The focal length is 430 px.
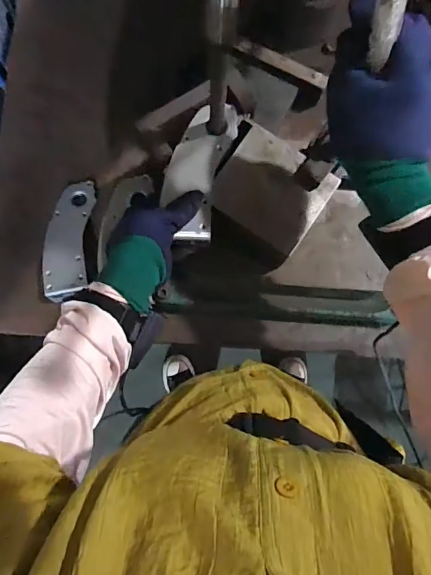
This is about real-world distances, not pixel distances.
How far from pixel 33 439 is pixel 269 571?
0.236 meters

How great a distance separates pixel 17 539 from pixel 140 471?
8.8cm

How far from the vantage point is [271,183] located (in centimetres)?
50.4

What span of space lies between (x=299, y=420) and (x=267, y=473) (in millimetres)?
146

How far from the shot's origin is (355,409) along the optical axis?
1345 millimetres

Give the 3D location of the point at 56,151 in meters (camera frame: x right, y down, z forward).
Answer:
(-0.253, -0.216, 0.677)

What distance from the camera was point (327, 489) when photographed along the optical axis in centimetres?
24.6

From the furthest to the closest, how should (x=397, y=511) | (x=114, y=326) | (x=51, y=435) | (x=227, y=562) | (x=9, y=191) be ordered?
(x=9, y=191) → (x=114, y=326) → (x=51, y=435) → (x=397, y=511) → (x=227, y=562)

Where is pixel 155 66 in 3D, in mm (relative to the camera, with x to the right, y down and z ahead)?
(-86, -316, 610)

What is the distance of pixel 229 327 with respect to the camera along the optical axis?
0.646 m

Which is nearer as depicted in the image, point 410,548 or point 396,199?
point 410,548

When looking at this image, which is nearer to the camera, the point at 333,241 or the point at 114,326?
the point at 114,326

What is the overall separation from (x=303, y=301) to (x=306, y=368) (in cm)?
81.0

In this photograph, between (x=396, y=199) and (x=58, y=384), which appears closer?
(x=396, y=199)

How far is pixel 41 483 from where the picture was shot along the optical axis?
323mm

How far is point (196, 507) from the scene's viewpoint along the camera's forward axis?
0.230 meters

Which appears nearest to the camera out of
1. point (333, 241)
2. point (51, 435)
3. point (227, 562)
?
point (227, 562)

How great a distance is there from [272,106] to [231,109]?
0.325ft

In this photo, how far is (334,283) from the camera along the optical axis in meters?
0.569

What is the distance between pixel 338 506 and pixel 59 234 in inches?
20.65

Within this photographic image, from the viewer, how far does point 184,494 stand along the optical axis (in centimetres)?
23.9

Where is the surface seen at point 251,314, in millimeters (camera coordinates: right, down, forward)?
(55, 41, 641)

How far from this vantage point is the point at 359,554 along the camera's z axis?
0.216 metres
